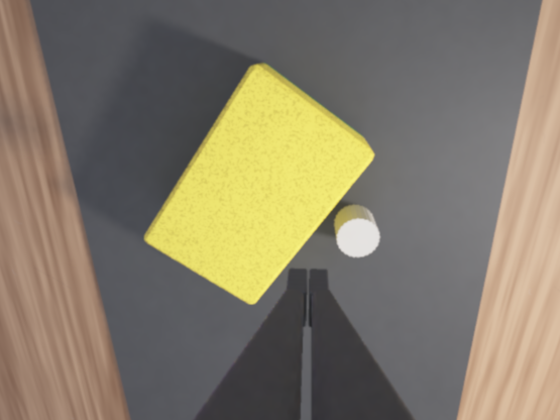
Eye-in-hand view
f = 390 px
In terms of distance to the camera, which is greater: the surface at (70, 271) or the sponge seen at (258, 185)?
Options: the sponge seen at (258, 185) | the surface at (70, 271)
the surface at (70, 271)
From the cap seen at (356, 230), how far is the sponge seen at (258, 185)?
Options: 3.1 centimetres | 1.5 centimetres | 6.3 centimetres | 13.1 centimetres
6.3 centimetres
What's the camera's distance to the cap seen at (356, 230)?
Options: 12.7 centimetres | 21.5 centimetres
21.5 centimetres
Verify: the surface at (431, 255) has smaller depth from the camera than the surface at (60, 40).
Options: Yes | No
No
